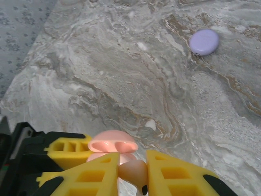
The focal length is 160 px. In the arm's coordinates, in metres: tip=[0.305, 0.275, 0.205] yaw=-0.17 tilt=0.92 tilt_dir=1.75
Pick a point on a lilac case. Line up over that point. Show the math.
Lilac case: pixel (203, 42)
Where the gripper would land: (132, 158)
Gap right in the picture ≈ 0.070 m
Gap up in the picture ≈ 0.198 m
Picture right, in the arm's axes = (cos(yaw), sin(yaw)) = (cos(-0.17), sin(-0.17)) = (0.986, -0.169)
Picture up, in the arm's axes = (-sin(yaw), cos(yaw)) = (0.169, 0.986)
Move = gap right × picture right + gap up × picture up = 0.070 × (0.986, -0.169) + 0.198 × (0.169, 0.986) = (0.102, 0.183) m
Target = tip + move = (0.305, 0.275) + (0.102, 0.183) = (0.407, 0.458) m
Distance to move = √(0.102² + 0.183²) = 0.210 m
Lined up before the move (within 0.02 m)? 0.210 ≥ 0.02, so no
